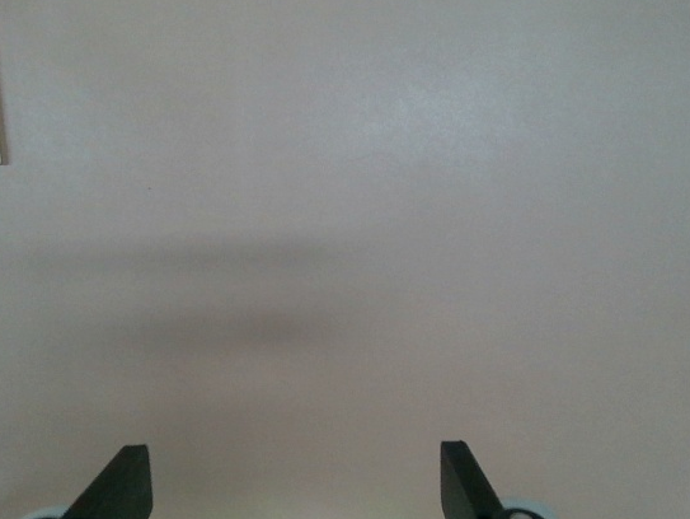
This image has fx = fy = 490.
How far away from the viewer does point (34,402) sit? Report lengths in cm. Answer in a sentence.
From the viewpoint of this photo, point (34,402) is 65.5 centimeters away.
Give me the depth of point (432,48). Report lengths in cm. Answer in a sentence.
The distance between the lens and point (432,48) is 57.4 centimeters.
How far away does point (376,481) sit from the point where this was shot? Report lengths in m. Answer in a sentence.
In camera coordinates, point (376,481) has a depth of 0.668 meters.
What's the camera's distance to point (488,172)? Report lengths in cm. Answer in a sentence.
The distance from the camera to point (488,172) is 59.7 centimeters.
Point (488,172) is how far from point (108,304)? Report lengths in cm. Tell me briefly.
Straight-line distance, point (108,304) to point (488,172): 50.9 centimeters.
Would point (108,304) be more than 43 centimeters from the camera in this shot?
Yes
